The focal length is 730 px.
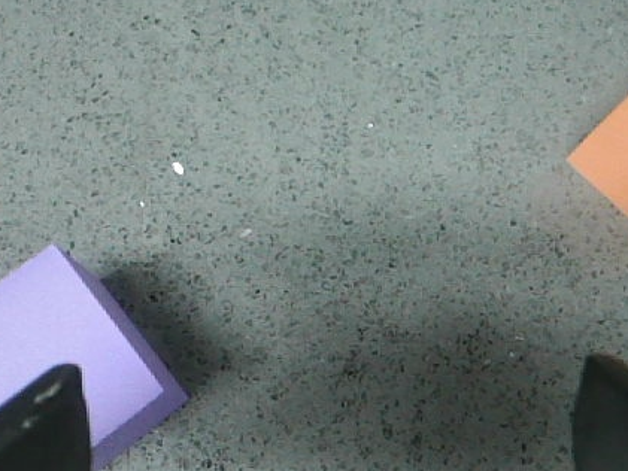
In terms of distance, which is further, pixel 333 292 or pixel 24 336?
pixel 333 292

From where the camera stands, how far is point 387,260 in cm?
30.3

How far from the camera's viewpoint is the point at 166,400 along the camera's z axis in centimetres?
24.6

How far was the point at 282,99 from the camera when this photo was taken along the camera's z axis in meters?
0.319

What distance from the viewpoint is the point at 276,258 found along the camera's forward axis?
0.987 ft

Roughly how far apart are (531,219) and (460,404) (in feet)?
0.274

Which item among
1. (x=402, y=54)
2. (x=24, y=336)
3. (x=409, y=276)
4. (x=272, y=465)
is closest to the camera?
(x=24, y=336)

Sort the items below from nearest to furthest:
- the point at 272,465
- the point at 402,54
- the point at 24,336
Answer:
1. the point at 24,336
2. the point at 272,465
3. the point at 402,54

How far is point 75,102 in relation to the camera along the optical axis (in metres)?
0.314

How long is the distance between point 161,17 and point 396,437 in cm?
20.5

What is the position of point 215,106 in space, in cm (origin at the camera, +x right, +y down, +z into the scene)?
(-4.2, -5.6, 31.6)

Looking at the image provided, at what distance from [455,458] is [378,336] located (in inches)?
2.15

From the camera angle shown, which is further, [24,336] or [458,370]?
[458,370]

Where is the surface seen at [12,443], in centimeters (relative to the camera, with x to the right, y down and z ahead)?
(-3.6, 2.5, 9.1)

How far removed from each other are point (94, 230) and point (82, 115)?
0.167 feet

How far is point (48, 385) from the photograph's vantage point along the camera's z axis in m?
0.105

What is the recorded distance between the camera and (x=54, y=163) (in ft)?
1.006

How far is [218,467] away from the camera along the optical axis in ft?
0.919

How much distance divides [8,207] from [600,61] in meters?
0.264

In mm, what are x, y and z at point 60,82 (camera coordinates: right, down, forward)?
(-108, -65, 316)

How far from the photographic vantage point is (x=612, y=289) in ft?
0.997

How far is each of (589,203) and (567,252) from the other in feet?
0.081

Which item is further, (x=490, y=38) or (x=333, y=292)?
(x=490, y=38)
